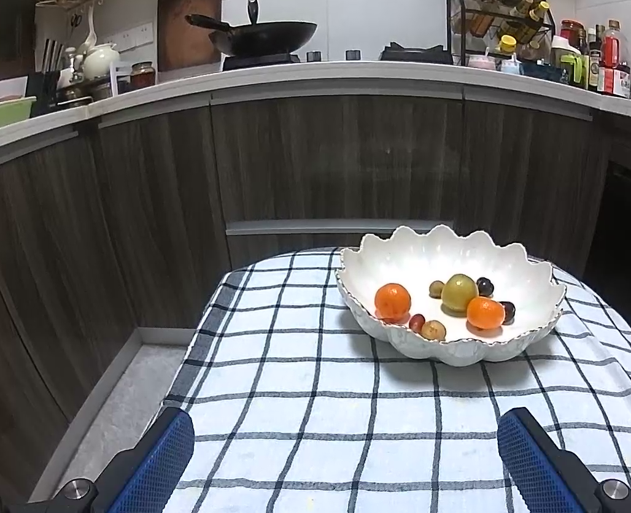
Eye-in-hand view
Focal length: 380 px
1. From the camera's point of view, is the spot at column 371, row 455 more than 37 centimeters away?
No.
2. Please determine how far apart the spot at column 106, row 426 and the spot at column 350, row 94 are. [cm] Tell me briefly.
roughly 104.8 centimeters
3. What's the z-distance of the spot at column 323, row 191 from the camera, in cm? Answer in a sentence.
Its depth is about 89.8 centimeters.
4. Looking at this photo, is the spot at column 246, row 223 farther from the camera than the spot at column 350, row 94?
Yes.
5. For this image, determine the depth of the spot at column 106, row 426. [cm] Answer in a sentence.
Its depth is about 85.2 centimeters.
6. If I'm looking through this camera, how far away is the spot at column 130, row 122, in cm? Answer in a sentence.
That's 85.4 centimeters.
7. In three-dimensional space, how far apart are the spot at column 246, row 223 and the spot at column 371, row 455, in cm? Tell me briefly.
Close to 75.0 centimeters.
8. i need the depth for the spot at column 376, row 135
[cm] Tell me briefly.
82.7 centimeters, roughly.
